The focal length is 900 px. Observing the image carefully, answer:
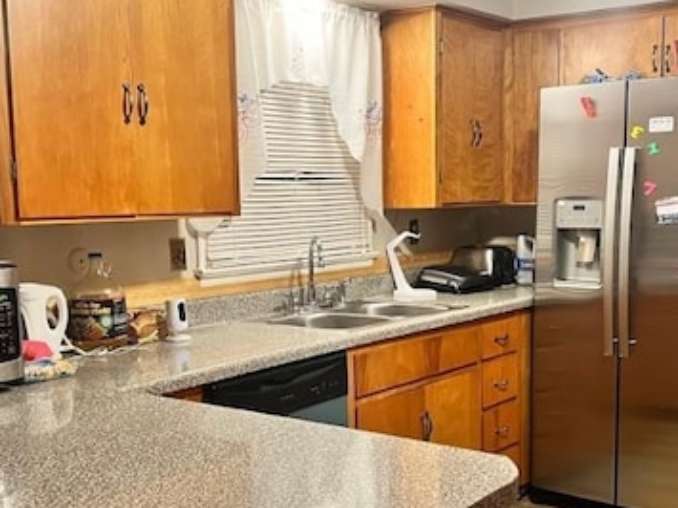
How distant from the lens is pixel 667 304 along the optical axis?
137 inches

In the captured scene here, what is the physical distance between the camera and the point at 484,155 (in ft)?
13.7

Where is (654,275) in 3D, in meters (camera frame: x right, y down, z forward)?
(1.22, 0.09, 3.48)

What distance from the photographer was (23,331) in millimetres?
2281

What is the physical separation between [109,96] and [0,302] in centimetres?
69

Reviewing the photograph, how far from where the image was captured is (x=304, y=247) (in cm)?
373

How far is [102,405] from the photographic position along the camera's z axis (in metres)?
2.04

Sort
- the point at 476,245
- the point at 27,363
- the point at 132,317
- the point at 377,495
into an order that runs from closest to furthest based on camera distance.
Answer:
the point at 377,495, the point at 27,363, the point at 132,317, the point at 476,245

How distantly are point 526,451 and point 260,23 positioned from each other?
2.12 meters

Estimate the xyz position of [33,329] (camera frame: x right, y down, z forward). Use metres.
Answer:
(-0.81, 0.20, 2.41)

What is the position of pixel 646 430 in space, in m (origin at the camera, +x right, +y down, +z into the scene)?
(1.23, 0.71, 3.56)

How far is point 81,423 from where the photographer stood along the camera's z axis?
1.88 meters

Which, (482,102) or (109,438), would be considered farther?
(482,102)

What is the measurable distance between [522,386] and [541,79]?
1.44m

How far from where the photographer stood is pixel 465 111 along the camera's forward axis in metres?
4.03

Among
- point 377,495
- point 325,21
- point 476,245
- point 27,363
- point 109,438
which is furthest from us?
point 476,245

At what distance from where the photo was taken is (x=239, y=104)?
130 inches

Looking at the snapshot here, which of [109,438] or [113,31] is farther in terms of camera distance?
[113,31]

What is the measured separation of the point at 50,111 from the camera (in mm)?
2381

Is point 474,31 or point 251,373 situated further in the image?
point 474,31

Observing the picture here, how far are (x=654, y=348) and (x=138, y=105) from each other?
2175 millimetres

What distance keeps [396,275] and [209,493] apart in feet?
8.38

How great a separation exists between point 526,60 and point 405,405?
1.90m
